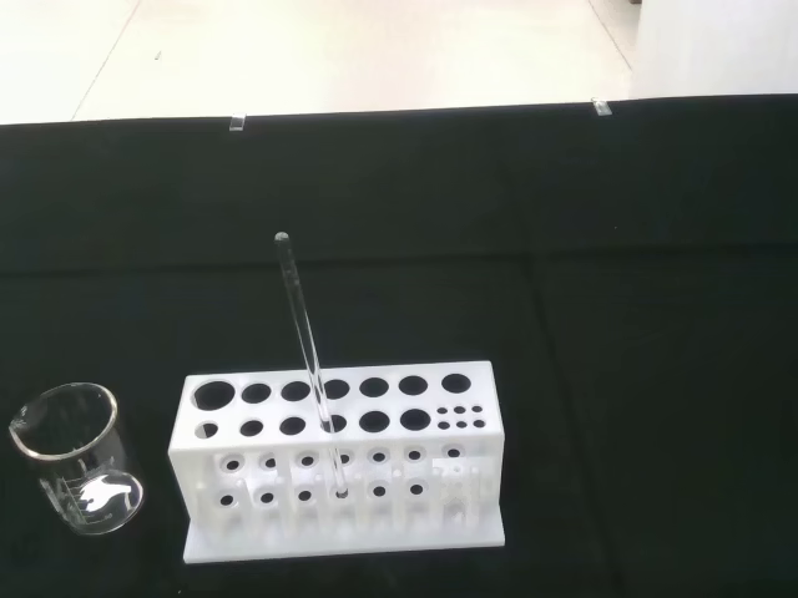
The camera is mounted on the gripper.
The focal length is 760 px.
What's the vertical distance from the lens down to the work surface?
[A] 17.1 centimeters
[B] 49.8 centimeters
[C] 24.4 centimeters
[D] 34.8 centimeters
[B] 49.8 centimeters
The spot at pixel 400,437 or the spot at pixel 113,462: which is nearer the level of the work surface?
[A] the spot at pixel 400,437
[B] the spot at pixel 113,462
[B] the spot at pixel 113,462
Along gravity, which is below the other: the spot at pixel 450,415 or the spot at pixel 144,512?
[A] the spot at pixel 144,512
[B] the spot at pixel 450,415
[A] the spot at pixel 144,512
